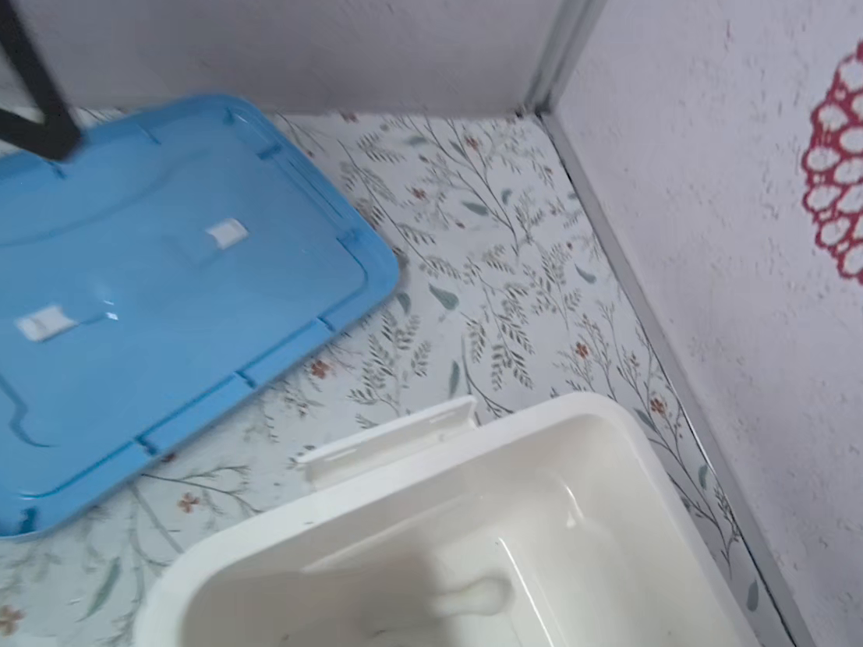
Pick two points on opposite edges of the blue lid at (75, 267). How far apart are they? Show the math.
Real size ≈ 24.6 cm
Edge pixels: (1, 159), (189, 435)
Size in pixels = √((189 − 1)² + (435 − 159)²) = 334 px
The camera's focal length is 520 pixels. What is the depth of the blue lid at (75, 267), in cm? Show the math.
Distance from the camera = focal length × real size ÷ size in pixels = 520 × 24.6 ÷ 334 = 38.3 cm
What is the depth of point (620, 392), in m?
0.52
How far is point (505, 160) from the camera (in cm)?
59.7
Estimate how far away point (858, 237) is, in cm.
41.1
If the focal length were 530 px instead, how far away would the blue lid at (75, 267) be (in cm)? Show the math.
Distance from the camera = focal length × real size ÷ size in pixels = 530 × 24.6 ÷ 334 = 39.0 cm
